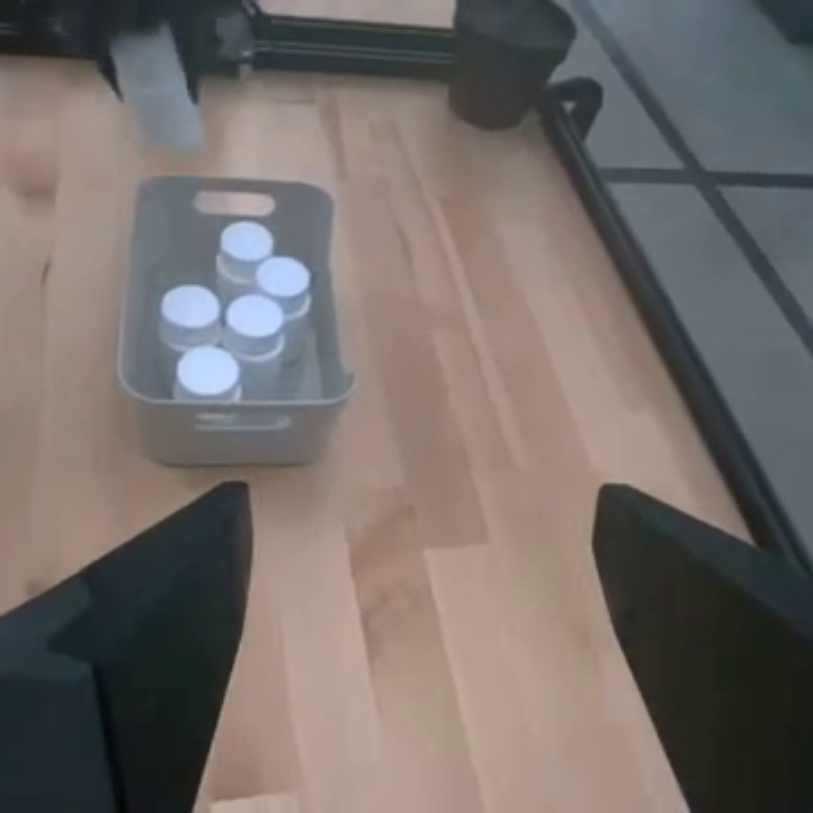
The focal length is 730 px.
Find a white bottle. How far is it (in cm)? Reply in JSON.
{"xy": [251, 315], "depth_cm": 45.9}
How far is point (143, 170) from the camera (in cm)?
63.0
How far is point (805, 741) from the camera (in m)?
0.06
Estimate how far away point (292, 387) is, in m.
0.51
